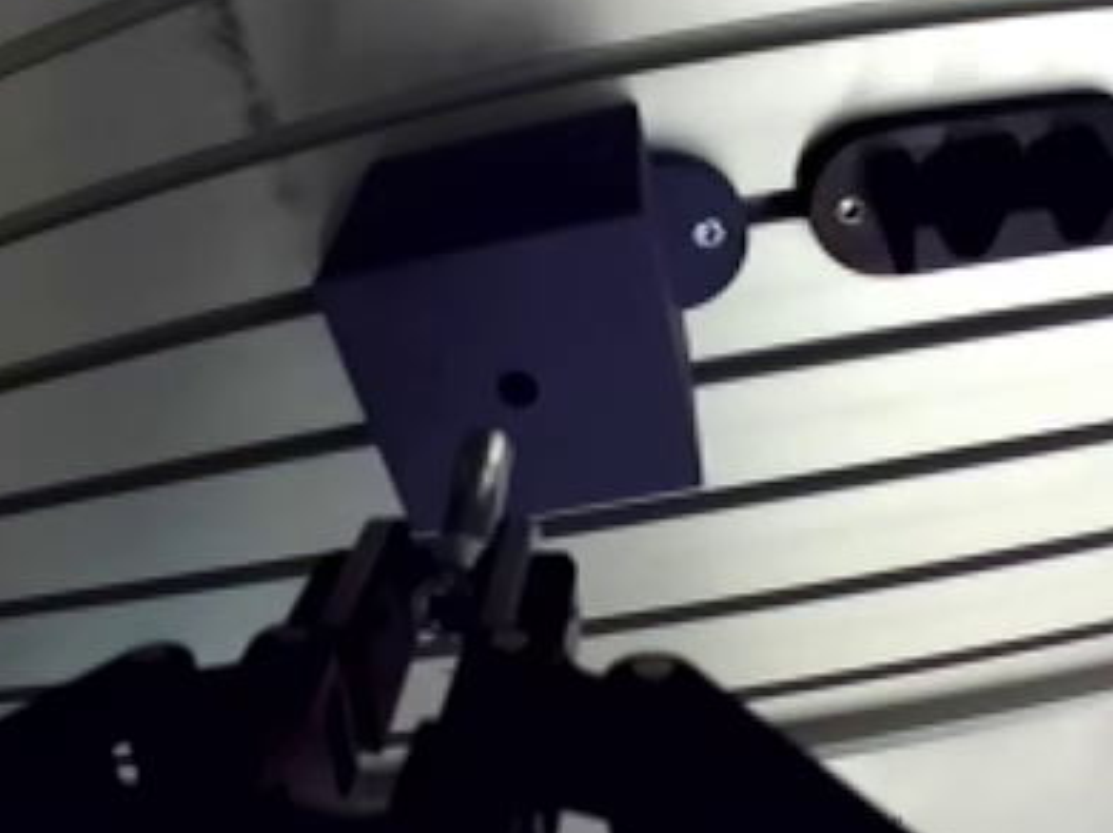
Can you tell whether the dark cube-shaped block at (495, 295) is broader than 4 centimetres? Return a boolean.
True
